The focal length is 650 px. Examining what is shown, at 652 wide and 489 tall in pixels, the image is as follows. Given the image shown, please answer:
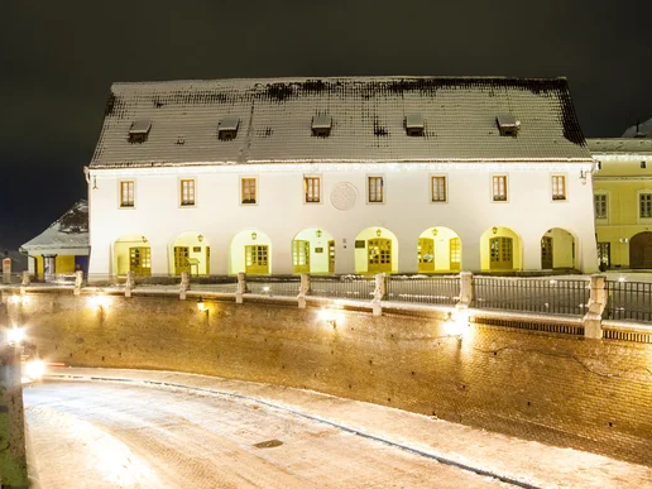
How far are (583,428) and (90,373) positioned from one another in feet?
65.5

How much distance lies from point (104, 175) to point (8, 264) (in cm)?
607

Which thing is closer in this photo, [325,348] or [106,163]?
[325,348]

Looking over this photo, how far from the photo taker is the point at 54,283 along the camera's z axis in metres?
29.2

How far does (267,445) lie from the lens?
53.2 feet

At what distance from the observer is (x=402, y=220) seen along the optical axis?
2910 cm

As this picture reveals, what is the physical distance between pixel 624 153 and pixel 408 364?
2099 centimetres

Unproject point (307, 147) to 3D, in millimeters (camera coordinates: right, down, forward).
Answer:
(-840, -4478, 29836)

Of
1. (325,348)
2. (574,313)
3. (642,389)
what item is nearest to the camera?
(642,389)

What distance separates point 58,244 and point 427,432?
24.9m

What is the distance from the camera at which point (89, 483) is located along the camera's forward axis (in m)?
14.0

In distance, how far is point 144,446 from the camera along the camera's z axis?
16.5m

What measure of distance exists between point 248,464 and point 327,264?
653 inches

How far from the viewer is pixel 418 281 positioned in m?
18.8

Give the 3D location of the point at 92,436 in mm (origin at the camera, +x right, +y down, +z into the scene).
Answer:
(-6120, 5042, 17310)

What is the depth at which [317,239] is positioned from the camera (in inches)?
1218

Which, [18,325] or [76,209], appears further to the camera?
[76,209]

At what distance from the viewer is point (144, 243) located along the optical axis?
3227cm

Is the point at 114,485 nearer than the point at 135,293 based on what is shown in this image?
Yes

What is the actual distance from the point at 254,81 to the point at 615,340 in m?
24.5

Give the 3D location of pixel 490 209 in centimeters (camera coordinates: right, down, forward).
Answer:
(740, -159, 2892)

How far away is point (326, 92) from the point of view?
32139mm

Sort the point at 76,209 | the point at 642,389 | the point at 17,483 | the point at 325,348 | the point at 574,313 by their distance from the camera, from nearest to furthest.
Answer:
the point at 17,483 < the point at 642,389 < the point at 574,313 < the point at 325,348 < the point at 76,209
